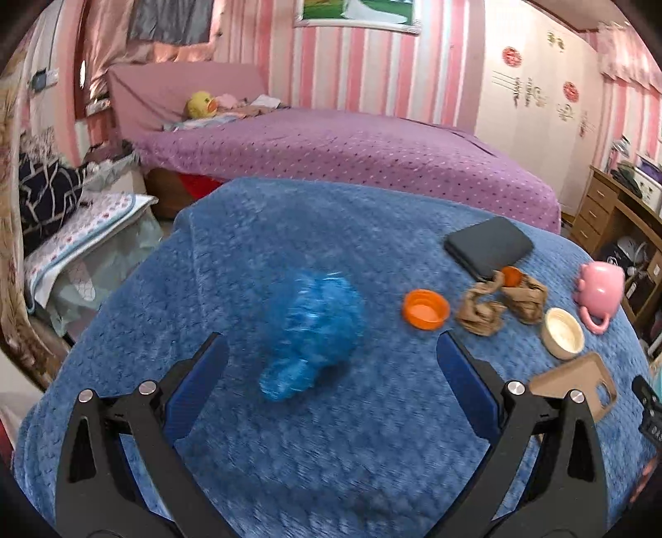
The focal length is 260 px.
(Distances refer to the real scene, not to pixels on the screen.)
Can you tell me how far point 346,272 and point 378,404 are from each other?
13.3 cm

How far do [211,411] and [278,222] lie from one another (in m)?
0.228

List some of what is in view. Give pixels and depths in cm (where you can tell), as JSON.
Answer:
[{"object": "dark wallet-like case", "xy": [488, 245], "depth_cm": 28.3}, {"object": "cream bowl", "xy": [564, 332]}, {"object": "crumpled blue plastic bag", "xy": [315, 331], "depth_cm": 14.0}, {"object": "pink mug", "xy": [600, 292]}, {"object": "blue blanket", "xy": [331, 455], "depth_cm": 12.0}, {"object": "tan phone case", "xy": [575, 383]}]

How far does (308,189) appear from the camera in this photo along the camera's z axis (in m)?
0.377

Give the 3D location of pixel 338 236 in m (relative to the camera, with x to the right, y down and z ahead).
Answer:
(0.009, -0.030, 0.294)

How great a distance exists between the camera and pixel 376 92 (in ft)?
7.461

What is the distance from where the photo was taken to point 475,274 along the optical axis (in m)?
0.256

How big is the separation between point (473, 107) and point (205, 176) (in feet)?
7.547

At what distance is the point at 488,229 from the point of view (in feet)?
1.011

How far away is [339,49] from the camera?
6.630ft

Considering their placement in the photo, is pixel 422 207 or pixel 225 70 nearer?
pixel 422 207

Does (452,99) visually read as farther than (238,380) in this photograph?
Yes

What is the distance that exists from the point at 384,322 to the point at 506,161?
52.99 inches

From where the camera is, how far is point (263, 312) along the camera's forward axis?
20.3 cm

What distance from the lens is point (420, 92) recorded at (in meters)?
2.162

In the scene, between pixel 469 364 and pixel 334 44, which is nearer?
pixel 469 364

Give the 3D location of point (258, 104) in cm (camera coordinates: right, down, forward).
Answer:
(-73.6, -161.6, 216.9)

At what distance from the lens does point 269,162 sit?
3.023 feet
